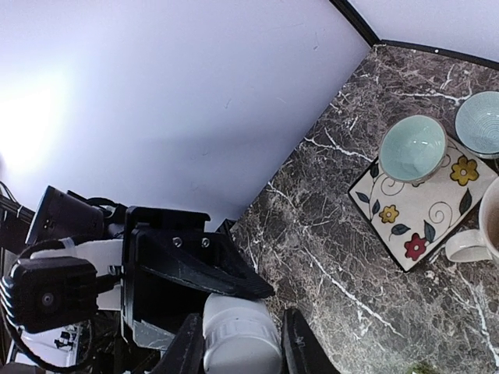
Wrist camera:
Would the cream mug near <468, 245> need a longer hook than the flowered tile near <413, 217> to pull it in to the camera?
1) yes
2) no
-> 2)
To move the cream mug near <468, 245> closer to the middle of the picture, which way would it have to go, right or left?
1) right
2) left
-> 2)
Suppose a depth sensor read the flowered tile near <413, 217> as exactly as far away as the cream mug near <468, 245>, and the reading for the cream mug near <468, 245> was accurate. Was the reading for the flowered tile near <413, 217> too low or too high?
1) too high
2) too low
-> 2)
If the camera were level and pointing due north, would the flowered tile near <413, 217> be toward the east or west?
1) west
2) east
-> 2)
